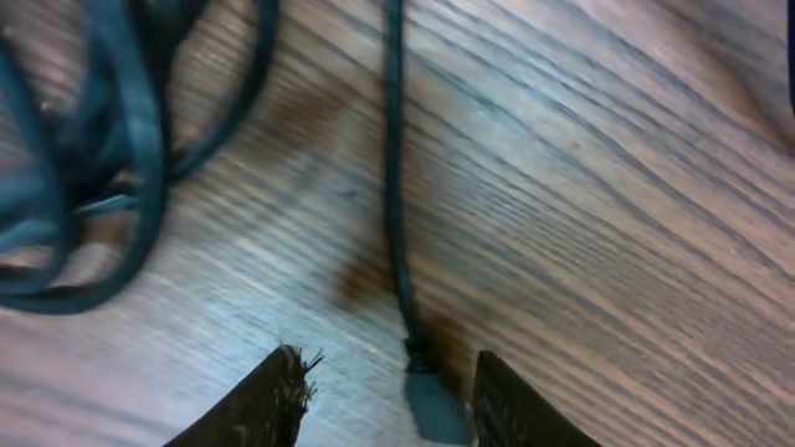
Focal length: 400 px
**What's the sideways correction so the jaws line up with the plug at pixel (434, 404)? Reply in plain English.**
Around 0.012m to the right.

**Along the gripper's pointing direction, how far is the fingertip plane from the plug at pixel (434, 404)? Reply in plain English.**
0.014m along the approach axis.

